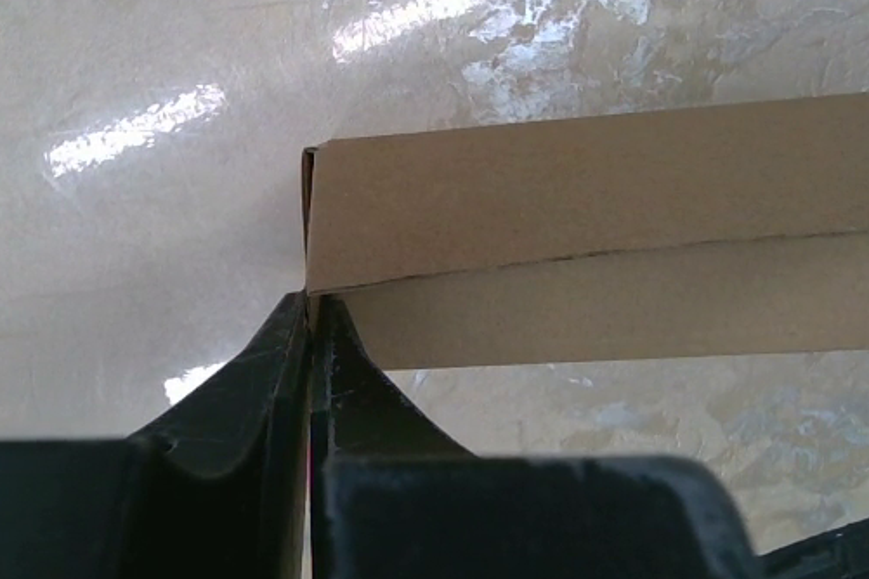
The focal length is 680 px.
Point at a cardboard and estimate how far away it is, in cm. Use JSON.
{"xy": [713, 229], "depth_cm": 12.6}
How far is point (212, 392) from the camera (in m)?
0.093
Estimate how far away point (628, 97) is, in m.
0.233
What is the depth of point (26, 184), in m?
0.243
